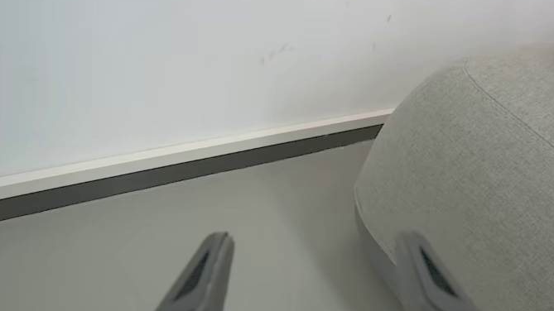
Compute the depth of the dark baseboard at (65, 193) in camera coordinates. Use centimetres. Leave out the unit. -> 56.7
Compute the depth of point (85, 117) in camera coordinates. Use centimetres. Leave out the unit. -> 51.8
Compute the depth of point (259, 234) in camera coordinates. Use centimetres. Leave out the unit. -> 61.2
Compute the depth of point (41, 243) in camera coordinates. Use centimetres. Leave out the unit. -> 53.5
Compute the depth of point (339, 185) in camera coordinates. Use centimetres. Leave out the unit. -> 72.8
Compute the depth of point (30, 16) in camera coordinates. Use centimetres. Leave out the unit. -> 42.1
